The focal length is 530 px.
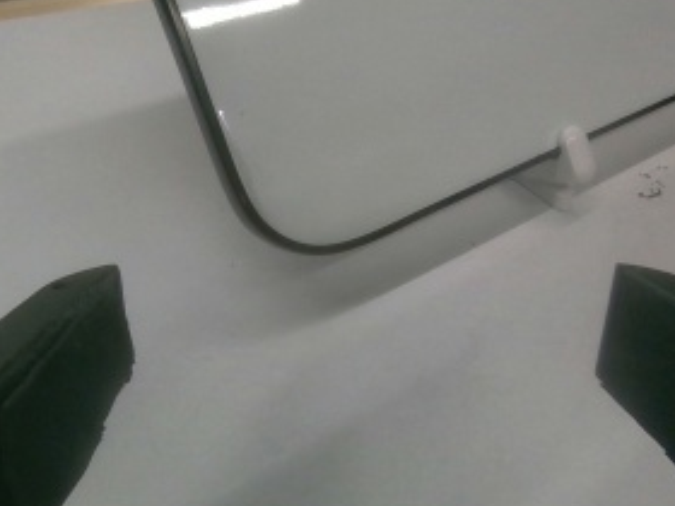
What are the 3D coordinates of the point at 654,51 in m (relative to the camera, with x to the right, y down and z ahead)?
(0.139, -0.088, 0.235)

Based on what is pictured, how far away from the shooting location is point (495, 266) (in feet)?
0.695

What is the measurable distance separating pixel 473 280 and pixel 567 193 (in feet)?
0.161

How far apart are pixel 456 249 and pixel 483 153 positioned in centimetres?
6.4

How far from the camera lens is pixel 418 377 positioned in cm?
17.8

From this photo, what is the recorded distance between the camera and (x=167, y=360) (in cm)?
17.5

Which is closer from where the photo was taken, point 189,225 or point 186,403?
point 186,403

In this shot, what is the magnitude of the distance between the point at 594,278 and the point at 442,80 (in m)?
0.110

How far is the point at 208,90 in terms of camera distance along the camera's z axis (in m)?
0.106

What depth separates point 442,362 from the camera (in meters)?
0.182

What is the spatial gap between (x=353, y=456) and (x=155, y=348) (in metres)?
0.076

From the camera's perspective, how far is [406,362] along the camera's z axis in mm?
181

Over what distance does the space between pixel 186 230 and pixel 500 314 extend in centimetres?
12.8

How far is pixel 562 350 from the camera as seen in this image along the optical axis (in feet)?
0.617

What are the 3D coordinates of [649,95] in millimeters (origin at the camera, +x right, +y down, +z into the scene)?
(136, -69, 235)

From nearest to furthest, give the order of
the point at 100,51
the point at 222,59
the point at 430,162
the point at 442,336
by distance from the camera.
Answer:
the point at 222,59
the point at 430,162
the point at 442,336
the point at 100,51

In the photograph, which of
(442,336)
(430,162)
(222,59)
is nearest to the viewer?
(222,59)

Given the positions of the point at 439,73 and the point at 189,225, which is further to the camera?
the point at 189,225

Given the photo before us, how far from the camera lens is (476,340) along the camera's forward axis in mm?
188

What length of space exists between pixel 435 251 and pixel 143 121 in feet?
0.521

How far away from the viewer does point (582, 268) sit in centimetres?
21.3

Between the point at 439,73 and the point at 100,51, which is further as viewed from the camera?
the point at 100,51

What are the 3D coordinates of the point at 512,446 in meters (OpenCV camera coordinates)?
(0.054, 0.060, 0.164)
